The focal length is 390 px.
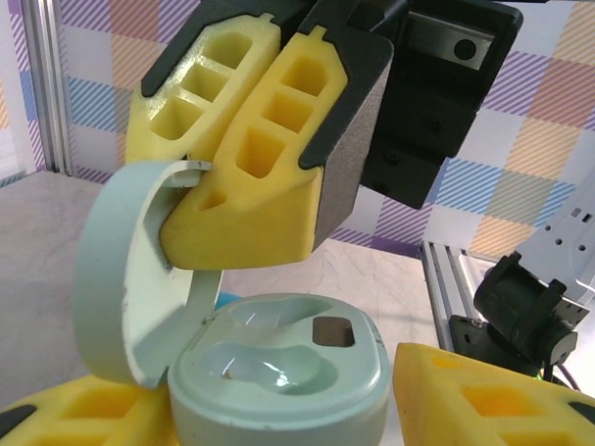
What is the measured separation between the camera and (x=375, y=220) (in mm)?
721

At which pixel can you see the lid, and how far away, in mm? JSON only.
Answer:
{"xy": [117, 268], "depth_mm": 58}

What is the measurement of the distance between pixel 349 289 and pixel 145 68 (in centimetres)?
51.9

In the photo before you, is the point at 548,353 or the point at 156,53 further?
the point at 156,53

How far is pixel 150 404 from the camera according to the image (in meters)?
0.07

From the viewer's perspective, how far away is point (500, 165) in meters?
0.64

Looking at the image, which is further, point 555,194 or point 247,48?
point 555,194

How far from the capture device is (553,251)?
349 millimetres

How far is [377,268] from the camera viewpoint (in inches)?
24.06

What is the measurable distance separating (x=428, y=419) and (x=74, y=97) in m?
0.84

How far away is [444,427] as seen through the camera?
0.06 metres

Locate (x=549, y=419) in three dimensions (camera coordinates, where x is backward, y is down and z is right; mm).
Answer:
(-58, 30, 38)

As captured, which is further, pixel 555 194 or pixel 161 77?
pixel 555 194

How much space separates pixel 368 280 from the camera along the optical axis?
57.6cm

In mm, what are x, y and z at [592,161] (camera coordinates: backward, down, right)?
(-611, -99, 474)

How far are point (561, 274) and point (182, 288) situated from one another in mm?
361

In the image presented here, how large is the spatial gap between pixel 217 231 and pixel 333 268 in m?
0.52

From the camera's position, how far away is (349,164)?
98 millimetres
